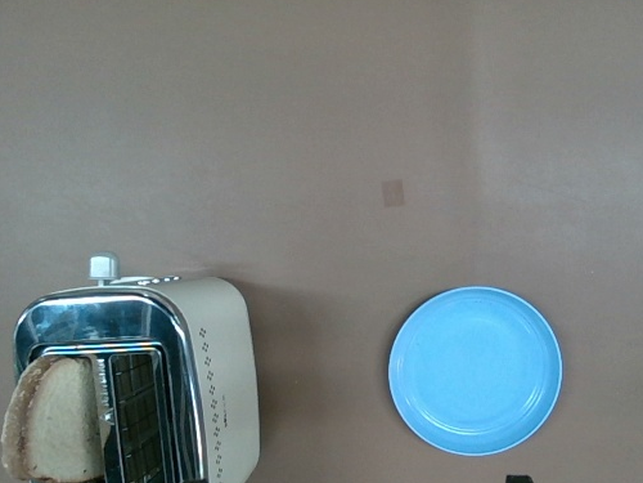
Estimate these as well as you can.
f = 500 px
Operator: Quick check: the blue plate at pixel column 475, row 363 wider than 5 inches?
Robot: Yes.
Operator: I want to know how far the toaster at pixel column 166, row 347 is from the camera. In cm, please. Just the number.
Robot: 41.2
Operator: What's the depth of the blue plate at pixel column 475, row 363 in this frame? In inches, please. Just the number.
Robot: 23.1
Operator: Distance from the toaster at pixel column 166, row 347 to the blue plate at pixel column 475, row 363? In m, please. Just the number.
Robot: 0.336
